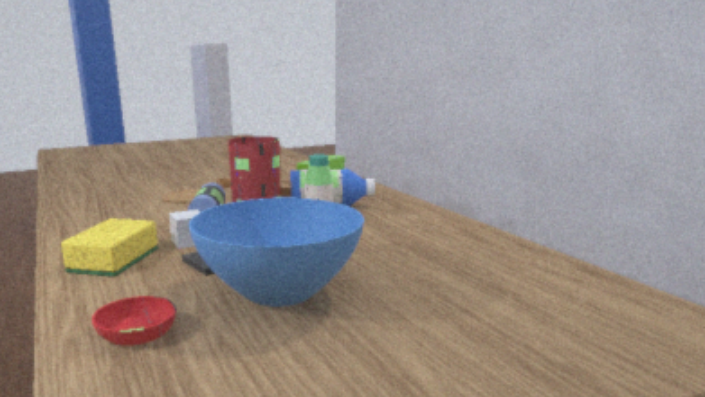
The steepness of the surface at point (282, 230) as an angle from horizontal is 59 degrees.
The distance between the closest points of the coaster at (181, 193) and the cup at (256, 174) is 4.0 inches.
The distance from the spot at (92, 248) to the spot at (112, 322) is 5.9 inches.
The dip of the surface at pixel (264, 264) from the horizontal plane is 71 degrees.
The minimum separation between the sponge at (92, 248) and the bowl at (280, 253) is 4.7 inches.
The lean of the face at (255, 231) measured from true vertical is 30 degrees.
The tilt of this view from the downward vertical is 76 degrees.
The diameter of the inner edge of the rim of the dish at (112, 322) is 2.9 inches.
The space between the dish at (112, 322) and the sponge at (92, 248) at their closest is 4.6 inches.
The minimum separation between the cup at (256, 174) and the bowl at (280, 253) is 7.7 inches.
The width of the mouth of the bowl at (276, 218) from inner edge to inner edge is 7.1 inches.
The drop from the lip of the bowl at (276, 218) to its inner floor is 3.1 inches.
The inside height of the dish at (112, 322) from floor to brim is 0.7 inches.
